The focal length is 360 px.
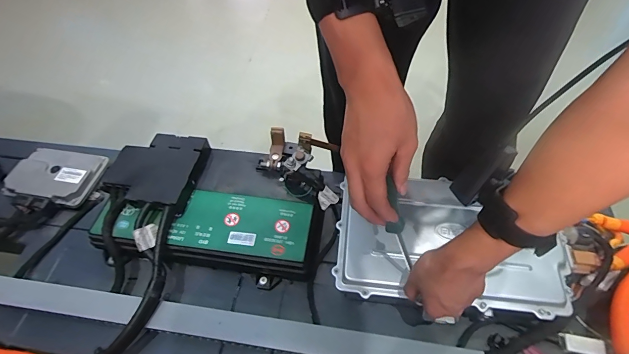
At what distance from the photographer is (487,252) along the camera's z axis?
34.4cm

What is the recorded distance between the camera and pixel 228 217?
0.571m

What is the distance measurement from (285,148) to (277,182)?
0.209 feet

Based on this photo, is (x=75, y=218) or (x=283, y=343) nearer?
(x=283, y=343)

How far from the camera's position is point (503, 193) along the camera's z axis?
1.085ft

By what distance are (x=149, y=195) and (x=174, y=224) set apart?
6.0cm

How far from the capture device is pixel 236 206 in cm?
58.7

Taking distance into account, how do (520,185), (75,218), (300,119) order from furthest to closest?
(300,119) → (75,218) → (520,185)

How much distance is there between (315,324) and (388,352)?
0.106 meters

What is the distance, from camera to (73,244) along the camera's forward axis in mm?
628

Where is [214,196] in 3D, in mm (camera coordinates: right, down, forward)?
(-167, 33, 598)

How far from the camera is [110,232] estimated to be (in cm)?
56.1

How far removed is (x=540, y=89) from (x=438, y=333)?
0.380 metres

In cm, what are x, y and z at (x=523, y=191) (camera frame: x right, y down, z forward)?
(17.8, 1.2, 30.4)

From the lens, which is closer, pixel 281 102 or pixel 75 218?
pixel 75 218

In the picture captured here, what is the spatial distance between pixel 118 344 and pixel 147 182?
0.241 meters

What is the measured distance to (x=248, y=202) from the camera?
1.943 ft

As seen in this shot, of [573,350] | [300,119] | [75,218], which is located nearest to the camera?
[573,350]

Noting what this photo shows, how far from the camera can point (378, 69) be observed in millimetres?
325

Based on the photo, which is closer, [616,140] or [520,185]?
[616,140]

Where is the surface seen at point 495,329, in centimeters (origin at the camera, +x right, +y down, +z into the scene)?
(27.0, 22.6, 53.0)

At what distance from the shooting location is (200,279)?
589 millimetres

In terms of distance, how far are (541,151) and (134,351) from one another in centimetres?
57.7
